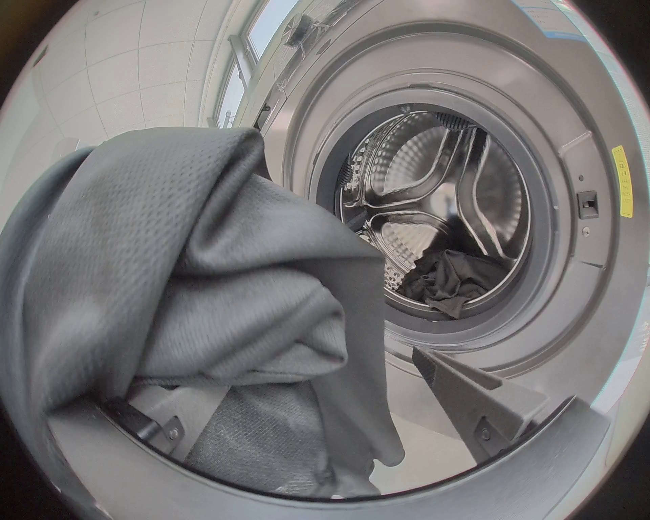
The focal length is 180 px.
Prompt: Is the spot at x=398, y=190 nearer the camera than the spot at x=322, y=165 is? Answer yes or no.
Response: No.

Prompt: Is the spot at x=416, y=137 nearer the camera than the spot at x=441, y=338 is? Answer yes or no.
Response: No.

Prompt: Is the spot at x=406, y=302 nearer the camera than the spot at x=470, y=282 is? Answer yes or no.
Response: No.

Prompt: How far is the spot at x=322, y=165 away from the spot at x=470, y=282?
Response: About 0.302 meters.

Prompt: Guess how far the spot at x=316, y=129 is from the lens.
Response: About 0.216 meters.

